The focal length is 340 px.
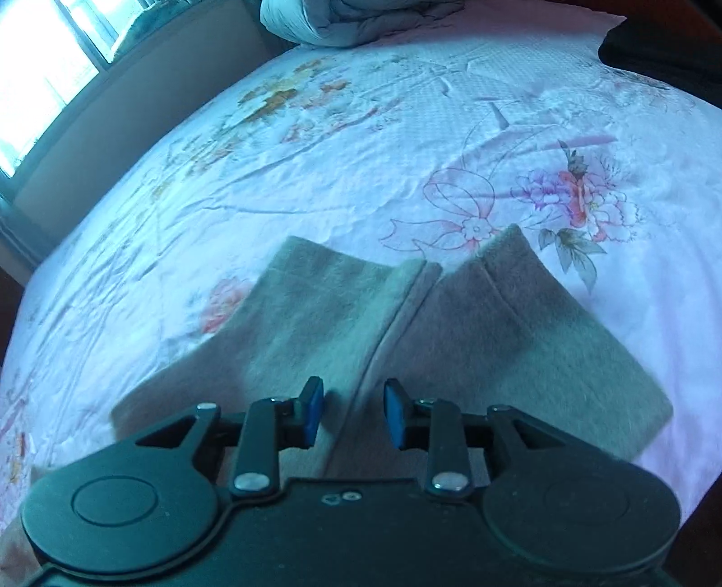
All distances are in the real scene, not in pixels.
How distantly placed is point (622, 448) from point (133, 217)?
2.427 feet

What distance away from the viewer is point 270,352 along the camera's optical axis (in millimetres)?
172

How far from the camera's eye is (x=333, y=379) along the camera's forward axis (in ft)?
0.48

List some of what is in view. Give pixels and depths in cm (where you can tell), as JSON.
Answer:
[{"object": "quilt", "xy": [342, 17], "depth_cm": 54.2}, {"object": "pants", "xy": [315, 316], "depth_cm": 17.3}, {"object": "sheet", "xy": [315, 158], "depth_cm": 34.7}, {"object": "bright window", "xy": [45, 67]}]

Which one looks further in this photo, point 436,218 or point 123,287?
point 123,287

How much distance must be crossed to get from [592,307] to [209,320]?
0.28m

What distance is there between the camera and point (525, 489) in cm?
5.0

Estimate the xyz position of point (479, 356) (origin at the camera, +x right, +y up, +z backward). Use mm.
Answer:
(55, -21, -139)

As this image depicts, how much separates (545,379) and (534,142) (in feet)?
0.72

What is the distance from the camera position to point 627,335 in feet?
0.44

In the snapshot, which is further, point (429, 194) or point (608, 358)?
point (429, 194)

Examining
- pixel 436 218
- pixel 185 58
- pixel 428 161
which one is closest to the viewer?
pixel 436 218

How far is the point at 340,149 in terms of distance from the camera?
33.8cm

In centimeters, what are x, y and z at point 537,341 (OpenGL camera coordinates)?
(8.2, -1.5, -13.4)

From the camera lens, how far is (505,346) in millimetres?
138

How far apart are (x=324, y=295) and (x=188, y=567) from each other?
0.15 meters

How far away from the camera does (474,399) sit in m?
0.13

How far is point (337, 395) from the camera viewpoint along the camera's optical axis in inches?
5.45
